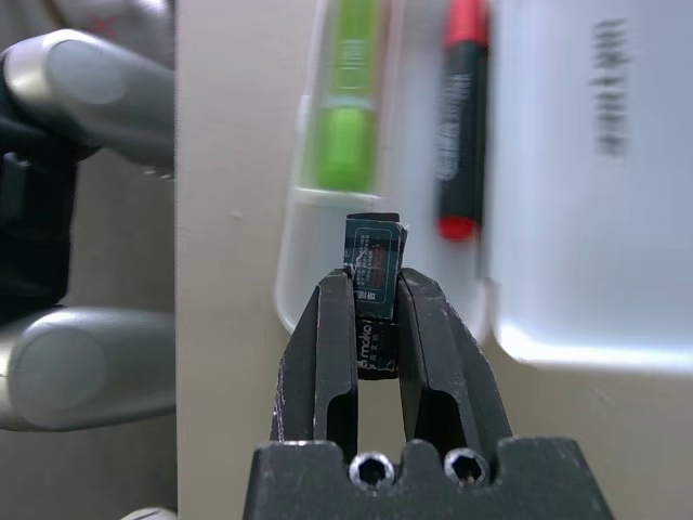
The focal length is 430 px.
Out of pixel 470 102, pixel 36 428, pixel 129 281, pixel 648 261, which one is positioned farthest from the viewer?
pixel 129 281

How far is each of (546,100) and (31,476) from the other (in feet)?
3.853

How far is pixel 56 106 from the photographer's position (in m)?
0.333

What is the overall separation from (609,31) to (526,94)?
3.5 cm

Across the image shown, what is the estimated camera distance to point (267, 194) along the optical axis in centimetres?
19.7

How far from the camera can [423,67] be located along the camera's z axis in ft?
0.673

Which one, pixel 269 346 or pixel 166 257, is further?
pixel 166 257

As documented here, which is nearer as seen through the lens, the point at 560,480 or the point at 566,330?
the point at 560,480

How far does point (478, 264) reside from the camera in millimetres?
185

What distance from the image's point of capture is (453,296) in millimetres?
180

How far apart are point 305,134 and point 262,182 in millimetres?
31

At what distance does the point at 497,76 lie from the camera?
187 millimetres

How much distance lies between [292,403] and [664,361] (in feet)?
0.328

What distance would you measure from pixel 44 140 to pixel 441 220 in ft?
1.071

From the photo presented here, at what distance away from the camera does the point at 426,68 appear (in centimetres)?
20.5

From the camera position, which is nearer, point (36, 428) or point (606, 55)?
point (606, 55)

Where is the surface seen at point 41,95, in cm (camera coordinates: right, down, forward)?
(-23.3, -12.9, 32.9)

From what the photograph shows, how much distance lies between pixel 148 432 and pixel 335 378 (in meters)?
0.991

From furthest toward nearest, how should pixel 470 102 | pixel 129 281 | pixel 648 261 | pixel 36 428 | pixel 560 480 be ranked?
1. pixel 129 281
2. pixel 36 428
3. pixel 470 102
4. pixel 648 261
5. pixel 560 480

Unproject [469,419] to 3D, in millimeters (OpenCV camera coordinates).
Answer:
(22, 27, 73)

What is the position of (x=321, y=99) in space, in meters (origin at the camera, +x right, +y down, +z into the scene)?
(-0.009, -0.077, 0.202)

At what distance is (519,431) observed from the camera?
0.566ft

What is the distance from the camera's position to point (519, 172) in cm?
17.2
